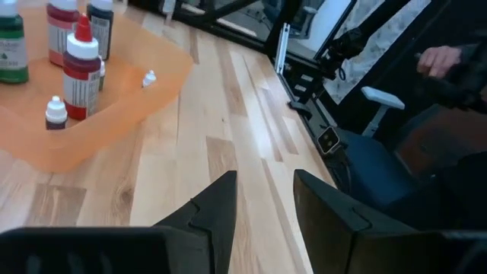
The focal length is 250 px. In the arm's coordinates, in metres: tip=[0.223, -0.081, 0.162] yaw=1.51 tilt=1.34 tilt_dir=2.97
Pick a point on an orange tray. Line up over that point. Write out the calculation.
Orange tray: pixel (55, 149)
Spot straight below the gripper: below the picture
Gap right in the picture ≈ -0.141 m
Gap up in the picture ≈ 0.096 m
Picture right, in the arm's axes = (cos(yaw), sin(yaw)) = (cos(1.51), sin(1.51)) = (0.061, 0.998)
Picture up, in the arm's axes = (-sin(yaw), cos(yaw)) = (-0.998, 0.061)
Move = gap right × picture right + gap up × picture up = -0.141 × (0.061, 0.998) + 0.096 × (-0.998, 0.061) = (-0.104, -0.135) m
New position = tip + move = (0.223, -0.081) + (-0.104, -0.135) = (0.119, -0.216) m
Distance to move = √((-0.104)² + (-0.135)²) = 0.170 m
Already lined up (within 0.02 m)? 0.170 ≥ 0.02, so no
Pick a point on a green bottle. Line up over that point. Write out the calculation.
Green bottle: pixel (14, 71)
Spot straight below the gripper: below the picture
Gap right in the picture ≈ -0.246 m
Gap up in the picture ≈ 0.198 m
Picture right, in the arm's axes = (cos(yaw), sin(yaw)) = (cos(1.51), sin(1.51)) = (0.061, 0.998)
Picture up, in the arm's axes = (-sin(yaw), cos(yaw)) = (-0.998, 0.061)
Move = gap right × picture right + gap up × picture up = -0.246 × (0.061, 0.998) + 0.198 × (-0.998, 0.061) = (-0.213, -0.233) m
New position = tip + move = (0.223, -0.081) + (-0.213, -0.233) = (0.010, -0.314) m
Distance to move = √((-0.213)² + (-0.233)²) = 0.316 m
Already lined up (within 0.02 m)? 0.316 ≥ 0.02, so no
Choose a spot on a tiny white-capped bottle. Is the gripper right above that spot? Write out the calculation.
Tiny white-capped bottle: pixel (56, 113)
Spot straight below the gripper: below the picture
Gap right in the picture ≈ -0.166 m
Gap up in the picture ≈ 0.140 m
Picture right, in the arm's axes = (cos(yaw), sin(yaw)) = (cos(1.51), sin(1.51)) = (0.061, 0.998)
Picture up, in the arm's axes = (-sin(yaw), cos(yaw)) = (-0.998, 0.061)
Move = gap right × picture right + gap up × picture up = -0.166 × (0.061, 0.998) + 0.140 × (-0.998, 0.061) = (-0.150, -0.157) m
New position = tip + move = (0.223, -0.081) + (-0.150, -0.157) = (0.073, -0.238) m
Distance to move = √((-0.150)² + (-0.157)²) = 0.217 m
Lined up (within 0.02 m)? 0.217 ≥ 0.02, so no
